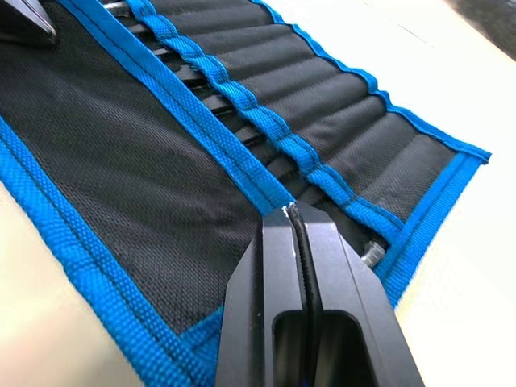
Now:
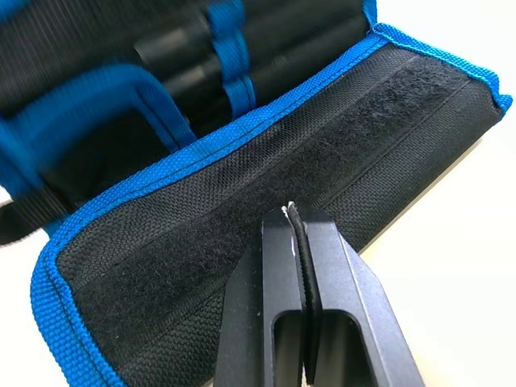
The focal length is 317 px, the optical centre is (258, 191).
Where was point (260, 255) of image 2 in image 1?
on the gripper
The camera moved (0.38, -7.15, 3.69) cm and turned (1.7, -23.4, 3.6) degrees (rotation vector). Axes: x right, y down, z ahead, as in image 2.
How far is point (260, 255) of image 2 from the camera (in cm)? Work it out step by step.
Match in image 1: it moves with the camera, so can't triangulate
Depth by eye ≈ 6.9 cm
